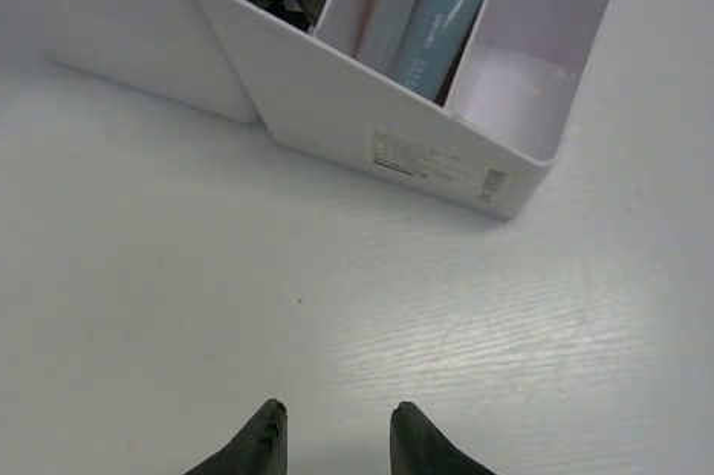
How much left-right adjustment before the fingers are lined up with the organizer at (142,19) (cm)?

8.1 cm left.

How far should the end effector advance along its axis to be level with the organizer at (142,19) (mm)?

About 178 mm.

